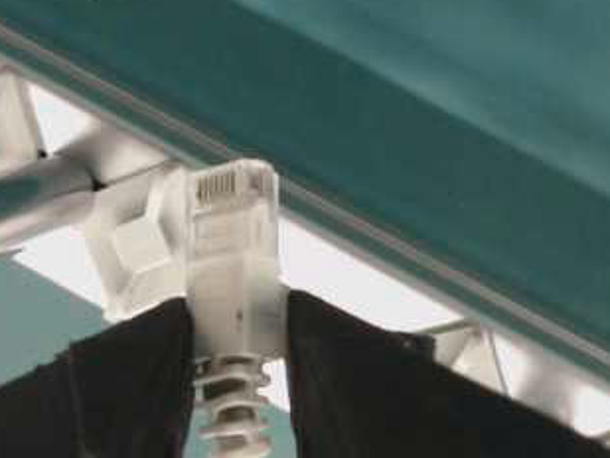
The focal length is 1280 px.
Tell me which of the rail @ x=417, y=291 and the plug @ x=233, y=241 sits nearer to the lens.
The plug.
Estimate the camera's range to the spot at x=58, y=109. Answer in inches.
It's roughly 7.9 inches from the lens.
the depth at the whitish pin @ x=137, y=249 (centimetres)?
Roughly 19.6 centimetres.
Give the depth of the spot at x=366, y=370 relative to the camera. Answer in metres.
Looks like 0.116 metres.
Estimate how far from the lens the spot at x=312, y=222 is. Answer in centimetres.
About 20.2 centimetres from the camera.
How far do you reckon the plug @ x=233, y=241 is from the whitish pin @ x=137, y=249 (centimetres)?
About 4.1 centimetres apart.
